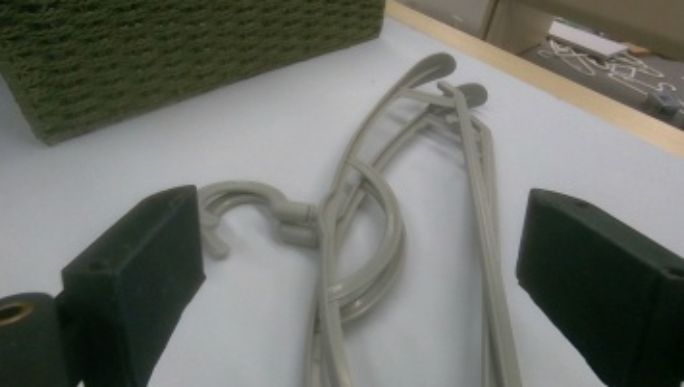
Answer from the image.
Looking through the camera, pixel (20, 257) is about 10 inches away.
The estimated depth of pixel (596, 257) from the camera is 3 inches.
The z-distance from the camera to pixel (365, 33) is 19 inches.
